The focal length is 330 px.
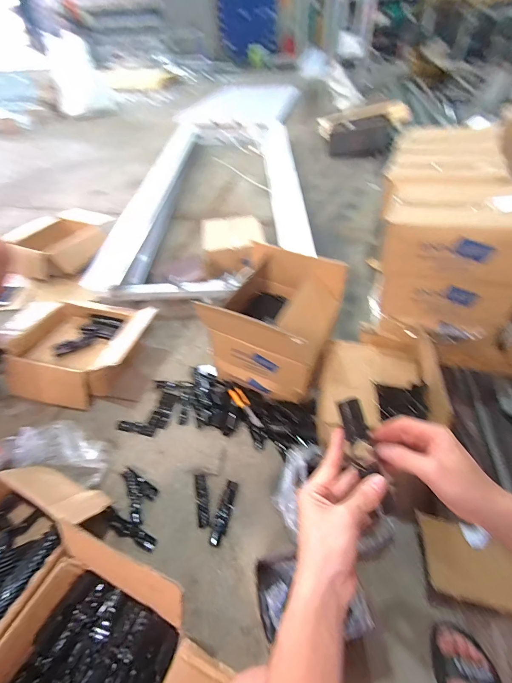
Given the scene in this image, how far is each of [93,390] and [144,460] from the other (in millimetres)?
307

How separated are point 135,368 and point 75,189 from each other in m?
1.882

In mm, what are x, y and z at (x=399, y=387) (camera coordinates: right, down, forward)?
(404, 130, 922)

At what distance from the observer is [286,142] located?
2.289m

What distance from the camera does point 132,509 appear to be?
0.835m

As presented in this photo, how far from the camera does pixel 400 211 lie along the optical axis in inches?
32.74

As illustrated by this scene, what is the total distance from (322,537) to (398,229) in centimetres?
68.5

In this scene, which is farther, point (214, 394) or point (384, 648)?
point (214, 394)

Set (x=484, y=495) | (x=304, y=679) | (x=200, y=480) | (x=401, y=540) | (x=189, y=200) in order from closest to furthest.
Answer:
(x=304, y=679) → (x=484, y=495) → (x=401, y=540) → (x=200, y=480) → (x=189, y=200)

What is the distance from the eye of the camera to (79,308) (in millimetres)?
1249

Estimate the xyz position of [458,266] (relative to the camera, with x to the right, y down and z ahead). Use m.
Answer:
(0.468, -0.172, 0.757)

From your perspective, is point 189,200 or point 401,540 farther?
point 189,200

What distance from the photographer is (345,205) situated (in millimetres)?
2133

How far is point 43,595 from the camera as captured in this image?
0.650 meters

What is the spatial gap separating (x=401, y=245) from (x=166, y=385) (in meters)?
0.831

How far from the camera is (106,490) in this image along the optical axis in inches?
34.07

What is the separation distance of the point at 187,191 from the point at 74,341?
1.515 m

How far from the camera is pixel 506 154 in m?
1.044

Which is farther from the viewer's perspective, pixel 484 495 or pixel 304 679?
pixel 484 495

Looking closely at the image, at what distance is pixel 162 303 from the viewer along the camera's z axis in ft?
4.468

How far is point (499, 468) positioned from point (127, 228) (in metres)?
1.776

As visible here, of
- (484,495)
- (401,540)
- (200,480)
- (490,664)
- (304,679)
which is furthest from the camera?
(200,480)

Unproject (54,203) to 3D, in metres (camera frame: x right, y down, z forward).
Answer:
(-1.372, -0.942, 2.228)
